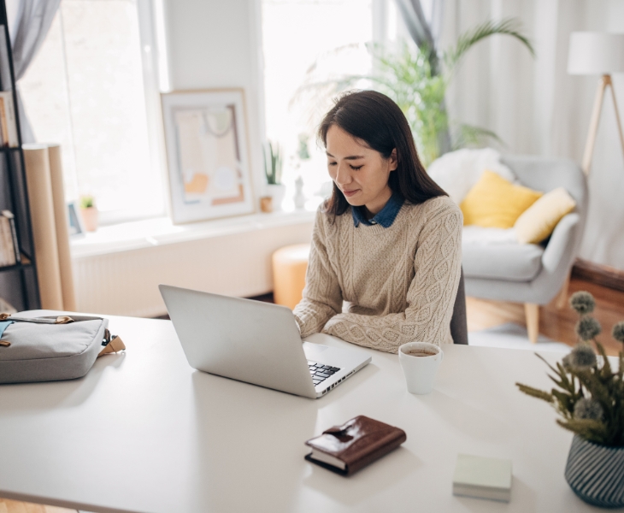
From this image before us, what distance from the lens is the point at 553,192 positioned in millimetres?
3334

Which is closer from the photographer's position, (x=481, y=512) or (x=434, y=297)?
(x=481, y=512)

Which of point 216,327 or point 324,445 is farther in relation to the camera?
point 216,327

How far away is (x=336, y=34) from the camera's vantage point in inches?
164

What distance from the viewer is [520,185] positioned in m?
3.71

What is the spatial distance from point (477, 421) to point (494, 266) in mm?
2207

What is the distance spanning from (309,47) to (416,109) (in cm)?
80

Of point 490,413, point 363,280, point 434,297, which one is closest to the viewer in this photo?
point 490,413

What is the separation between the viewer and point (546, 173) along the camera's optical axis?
3578mm

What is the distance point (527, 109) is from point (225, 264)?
2384mm

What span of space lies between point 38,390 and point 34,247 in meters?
1.71

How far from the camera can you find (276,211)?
3986 mm

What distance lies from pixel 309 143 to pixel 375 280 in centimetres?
255

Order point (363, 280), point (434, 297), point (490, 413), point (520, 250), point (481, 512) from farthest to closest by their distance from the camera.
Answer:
point (520, 250) → point (363, 280) → point (434, 297) → point (490, 413) → point (481, 512)

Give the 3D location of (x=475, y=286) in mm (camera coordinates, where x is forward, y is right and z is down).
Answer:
(3348, 853, 158)

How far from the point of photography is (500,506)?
0.89m

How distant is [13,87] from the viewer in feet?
8.65

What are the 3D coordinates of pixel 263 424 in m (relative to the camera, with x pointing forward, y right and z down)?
(1.13, -0.08, 0.29)

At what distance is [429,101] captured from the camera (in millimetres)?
3889

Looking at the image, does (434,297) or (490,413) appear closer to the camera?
(490,413)

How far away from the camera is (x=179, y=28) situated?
351 cm

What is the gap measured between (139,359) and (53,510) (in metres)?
0.99

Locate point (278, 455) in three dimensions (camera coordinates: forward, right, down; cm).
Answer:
(103, -5, 32)
